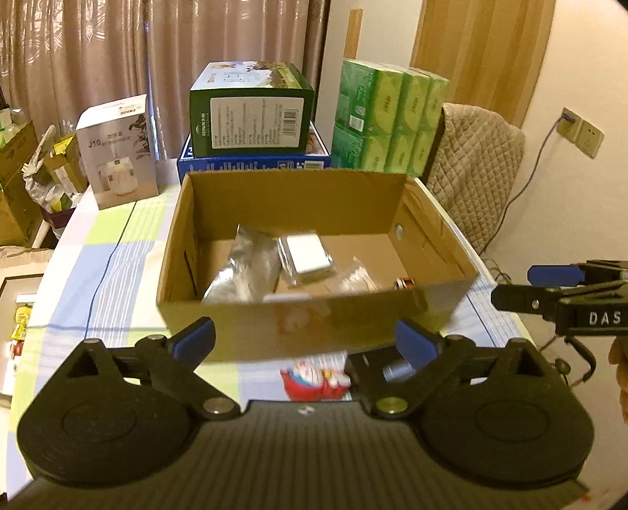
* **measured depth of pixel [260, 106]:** 42.3 cm.
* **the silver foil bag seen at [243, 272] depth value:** 35.3 cm.
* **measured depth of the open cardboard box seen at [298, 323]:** 27.5 cm.
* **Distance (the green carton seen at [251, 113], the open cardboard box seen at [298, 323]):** 34.0 cm.
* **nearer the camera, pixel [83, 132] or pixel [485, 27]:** Pixel [83, 132].
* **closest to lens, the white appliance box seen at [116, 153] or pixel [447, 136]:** The white appliance box seen at [116, 153].
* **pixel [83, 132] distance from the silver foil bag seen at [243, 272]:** 37.7 cm.
